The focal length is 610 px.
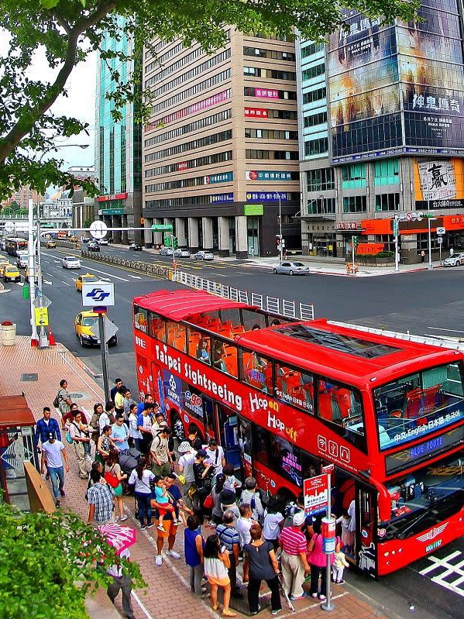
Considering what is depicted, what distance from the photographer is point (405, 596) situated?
903 centimetres

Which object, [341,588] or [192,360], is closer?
[341,588]

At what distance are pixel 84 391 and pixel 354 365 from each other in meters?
11.7

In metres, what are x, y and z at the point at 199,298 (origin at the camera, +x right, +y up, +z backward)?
(-0.91, 0.32, -16.80)

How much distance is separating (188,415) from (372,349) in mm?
5571

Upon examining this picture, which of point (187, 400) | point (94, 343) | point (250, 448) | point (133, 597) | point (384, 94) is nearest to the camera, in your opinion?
point (133, 597)

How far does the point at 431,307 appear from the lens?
33.5 m

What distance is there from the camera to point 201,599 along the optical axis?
8.81m

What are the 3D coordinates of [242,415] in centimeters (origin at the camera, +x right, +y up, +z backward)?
(19, -202, -1198)

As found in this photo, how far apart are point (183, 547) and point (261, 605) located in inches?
75.8

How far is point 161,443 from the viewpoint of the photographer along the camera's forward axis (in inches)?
491

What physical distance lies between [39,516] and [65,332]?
26.0 meters

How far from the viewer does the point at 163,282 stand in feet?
160

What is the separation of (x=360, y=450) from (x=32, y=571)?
5449 millimetres

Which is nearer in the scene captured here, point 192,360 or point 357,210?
point 192,360

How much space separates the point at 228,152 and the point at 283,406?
227 feet

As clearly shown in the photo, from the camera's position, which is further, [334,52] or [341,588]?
[334,52]

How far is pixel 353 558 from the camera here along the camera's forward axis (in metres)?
9.60

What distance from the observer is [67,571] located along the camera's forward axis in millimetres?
4503

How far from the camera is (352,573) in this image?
32.1 ft

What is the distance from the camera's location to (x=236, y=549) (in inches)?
345

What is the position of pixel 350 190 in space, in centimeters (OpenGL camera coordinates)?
(1333, 1347, -6917)

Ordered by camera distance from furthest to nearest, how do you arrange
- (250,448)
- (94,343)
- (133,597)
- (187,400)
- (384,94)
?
(384,94) → (94,343) → (187,400) → (250,448) → (133,597)
